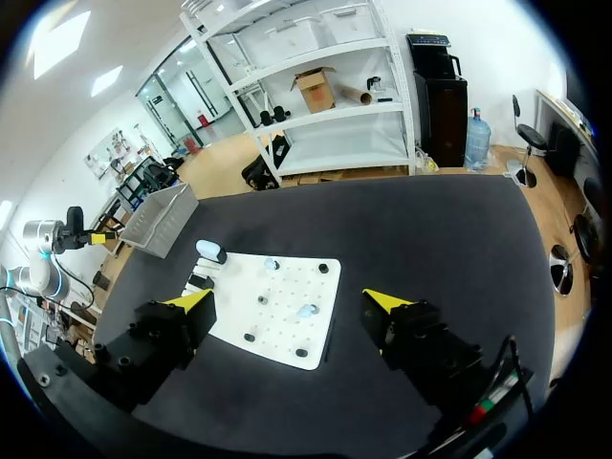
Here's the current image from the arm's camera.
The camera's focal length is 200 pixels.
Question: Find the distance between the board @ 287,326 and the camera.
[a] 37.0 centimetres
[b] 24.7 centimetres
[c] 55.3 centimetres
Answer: [b] 24.7 centimetres

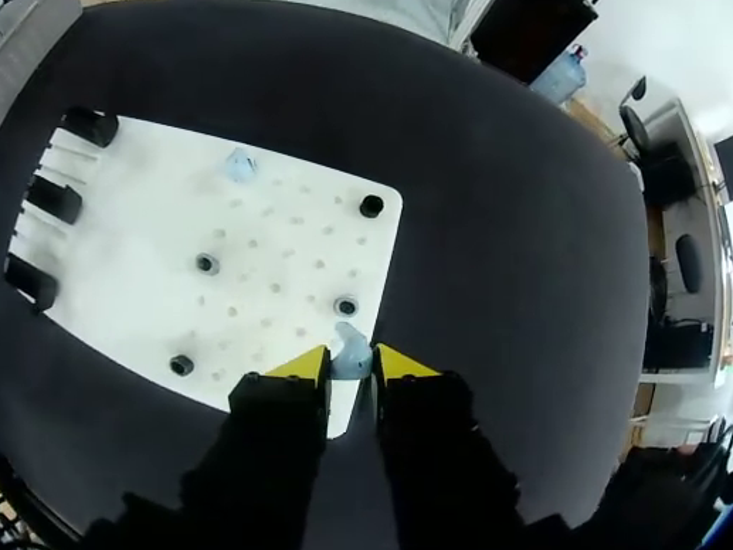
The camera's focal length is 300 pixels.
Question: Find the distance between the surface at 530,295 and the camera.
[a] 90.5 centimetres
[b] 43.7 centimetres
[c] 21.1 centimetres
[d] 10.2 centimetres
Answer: [c] 21.1 centimetres

